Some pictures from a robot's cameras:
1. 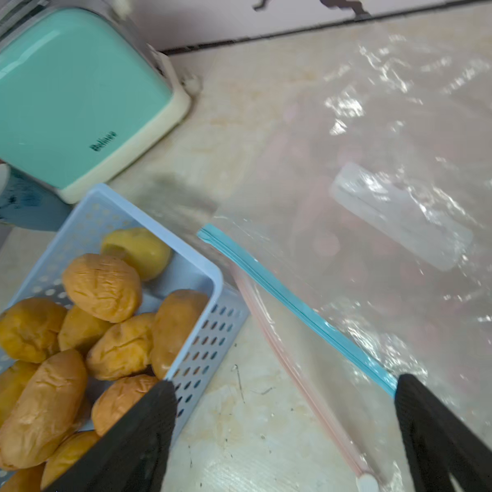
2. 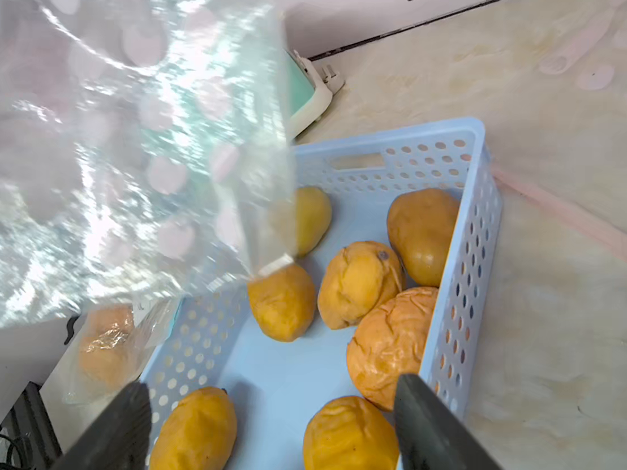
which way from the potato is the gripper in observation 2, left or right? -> Right.
